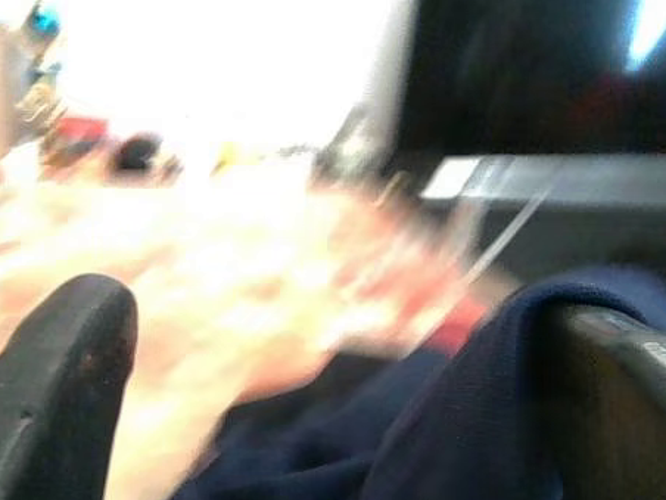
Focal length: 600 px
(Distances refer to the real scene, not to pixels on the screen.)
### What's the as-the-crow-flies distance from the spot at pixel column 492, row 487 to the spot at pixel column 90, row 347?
~6.1 centimetres

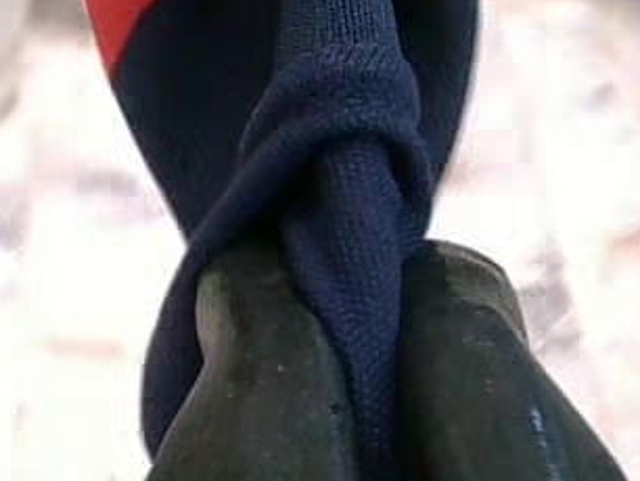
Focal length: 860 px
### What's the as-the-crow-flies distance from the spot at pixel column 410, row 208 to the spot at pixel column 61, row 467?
~80.4 centimetres

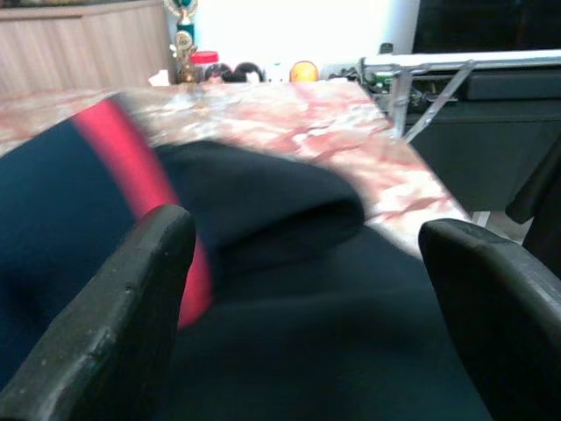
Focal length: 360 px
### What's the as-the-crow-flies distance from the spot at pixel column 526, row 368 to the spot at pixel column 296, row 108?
~57.9 centimetres

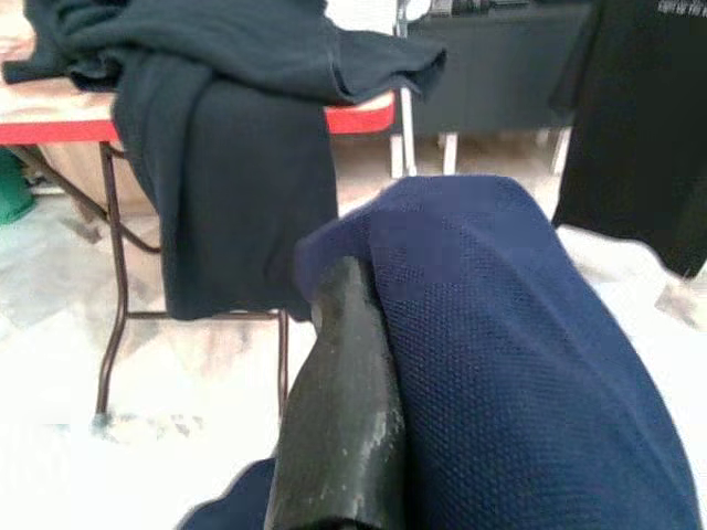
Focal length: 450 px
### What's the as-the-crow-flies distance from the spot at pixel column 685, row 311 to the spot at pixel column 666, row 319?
~6.2 centimetres

